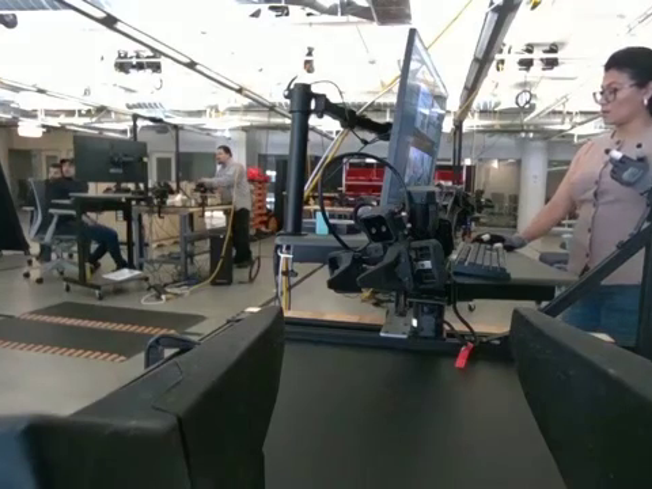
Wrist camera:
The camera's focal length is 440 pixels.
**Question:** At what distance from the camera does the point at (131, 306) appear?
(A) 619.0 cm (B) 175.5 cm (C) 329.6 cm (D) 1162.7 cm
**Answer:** C

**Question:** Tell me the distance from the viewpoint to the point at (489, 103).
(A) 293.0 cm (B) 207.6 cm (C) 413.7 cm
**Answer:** C

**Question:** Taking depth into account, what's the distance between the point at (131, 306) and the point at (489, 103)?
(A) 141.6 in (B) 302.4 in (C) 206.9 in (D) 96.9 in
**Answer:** A

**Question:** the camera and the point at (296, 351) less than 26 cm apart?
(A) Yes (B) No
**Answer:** B

